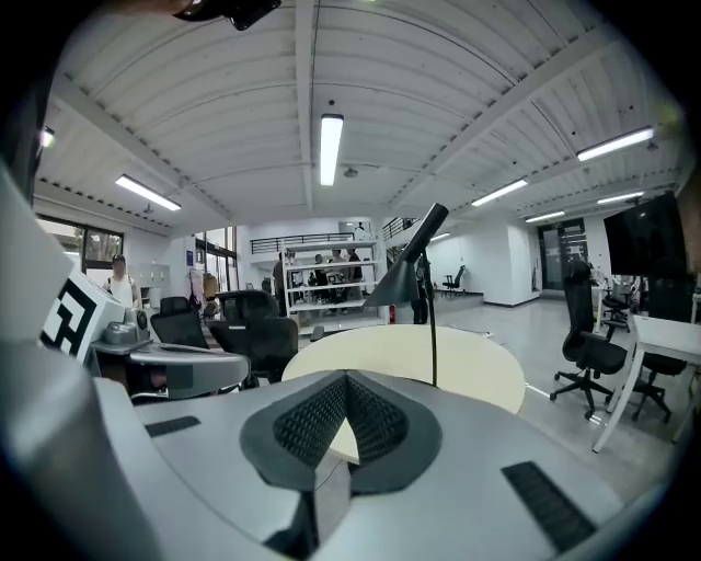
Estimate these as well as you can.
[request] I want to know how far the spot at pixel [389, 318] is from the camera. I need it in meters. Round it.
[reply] 3.80m.
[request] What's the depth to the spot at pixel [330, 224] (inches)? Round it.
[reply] 302in.
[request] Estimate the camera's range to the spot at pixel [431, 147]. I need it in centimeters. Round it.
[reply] 184cm.
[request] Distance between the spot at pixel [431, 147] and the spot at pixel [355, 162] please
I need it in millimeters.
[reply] 1155mm.
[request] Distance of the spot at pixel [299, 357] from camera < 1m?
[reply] Yes.
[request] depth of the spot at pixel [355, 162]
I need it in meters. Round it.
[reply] 2.25m.
